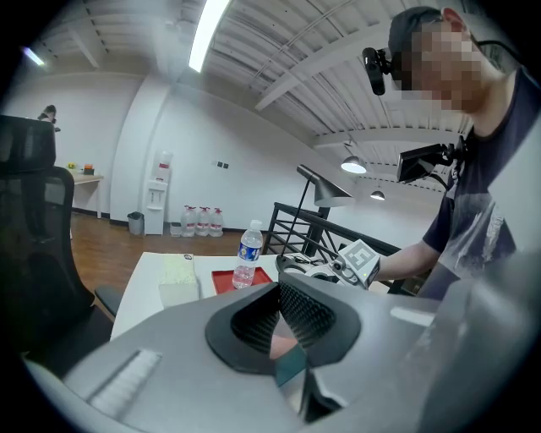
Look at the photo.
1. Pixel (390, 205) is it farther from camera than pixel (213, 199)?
yes
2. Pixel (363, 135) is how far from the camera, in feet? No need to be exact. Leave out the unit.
7
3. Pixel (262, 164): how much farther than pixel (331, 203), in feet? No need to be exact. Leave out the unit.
7
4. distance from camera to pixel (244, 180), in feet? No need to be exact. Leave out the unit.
9
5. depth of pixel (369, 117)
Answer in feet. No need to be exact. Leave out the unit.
6
